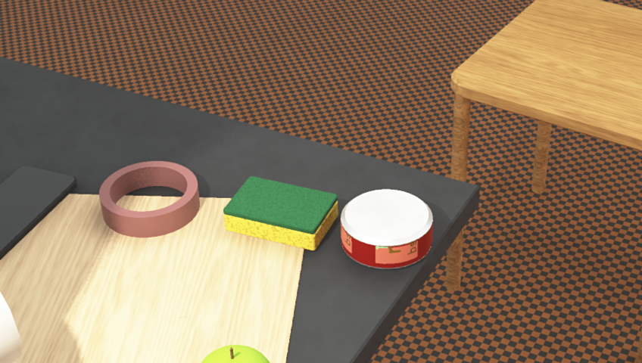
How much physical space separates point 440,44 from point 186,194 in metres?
1.93

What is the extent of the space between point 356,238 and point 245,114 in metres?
1.68

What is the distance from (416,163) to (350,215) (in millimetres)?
1442

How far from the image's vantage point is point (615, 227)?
7.247ft

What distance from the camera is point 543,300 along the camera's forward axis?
6.665 ft

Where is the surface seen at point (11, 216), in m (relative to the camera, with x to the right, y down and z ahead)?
(-0.302, 0.034, 1.051)

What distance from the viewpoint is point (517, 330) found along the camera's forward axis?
6.456ft

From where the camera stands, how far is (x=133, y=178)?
1.09 meters

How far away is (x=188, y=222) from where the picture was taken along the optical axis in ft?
3.43

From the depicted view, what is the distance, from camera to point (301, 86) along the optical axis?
8.930 ft

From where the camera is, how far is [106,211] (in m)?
1.03

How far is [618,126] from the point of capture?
5.477 ft

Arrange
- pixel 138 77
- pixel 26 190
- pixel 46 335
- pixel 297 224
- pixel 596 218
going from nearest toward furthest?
pixel 46 335 → pixel 297 224 → pixel 26 190 → pixel 596 218 → pixel 138 77

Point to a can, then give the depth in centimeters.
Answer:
[386,229], 97.5 centimeters

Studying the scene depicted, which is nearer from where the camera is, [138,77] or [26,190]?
[26,190]

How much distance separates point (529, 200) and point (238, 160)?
50.23 inches

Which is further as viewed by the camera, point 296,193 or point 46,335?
point 296,193

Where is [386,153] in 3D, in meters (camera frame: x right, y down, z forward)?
(0.149, -0.063, 2.458)
